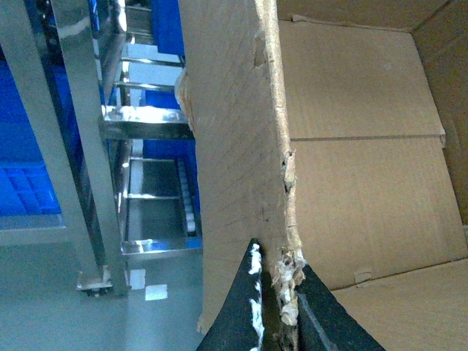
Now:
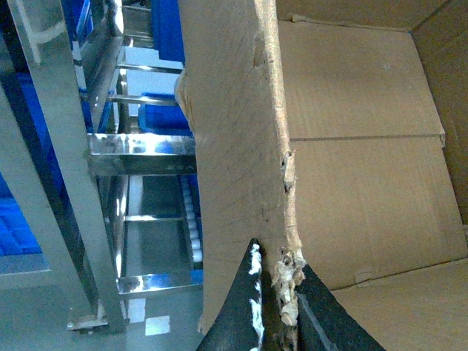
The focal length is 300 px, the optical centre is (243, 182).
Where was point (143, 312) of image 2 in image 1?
[143, 281]
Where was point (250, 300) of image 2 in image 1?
on the gripper
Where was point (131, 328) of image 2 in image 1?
[132, 294]
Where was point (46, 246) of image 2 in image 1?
[64, 203]
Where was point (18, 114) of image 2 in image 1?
[50, 86]
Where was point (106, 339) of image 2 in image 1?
[110, 302]
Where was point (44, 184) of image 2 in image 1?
[65, 145]
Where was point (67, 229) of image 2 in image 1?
[80, 189]
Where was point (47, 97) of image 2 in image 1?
[72, 72]
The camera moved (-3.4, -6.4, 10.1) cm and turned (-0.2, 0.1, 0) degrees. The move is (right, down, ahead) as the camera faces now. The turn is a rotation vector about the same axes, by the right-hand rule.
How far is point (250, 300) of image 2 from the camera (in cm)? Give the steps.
Same point in image 1: it moves with the camera, so can't triangulate
Depth ≈ 6.9 cm
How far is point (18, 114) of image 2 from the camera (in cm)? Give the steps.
Same point in image 1: (50, 86)
Lens distortion: small
Corrected for the turn = (50, 86) rotated by (0.2, -0.1, 0) degrees = (49, 85)
Parallax in x = 49 - 18 = 31 px
Pixels from centre = 49 - 243 = -194 px
Depth = (focal length × move right - pixels from centre × move ahead) / parallax = (300 × (-3.4) - (-194) × 10.1) / 31 = (-1020 - (-1959.4)) / 31 = 939.4 / 31 = 30.3 cm
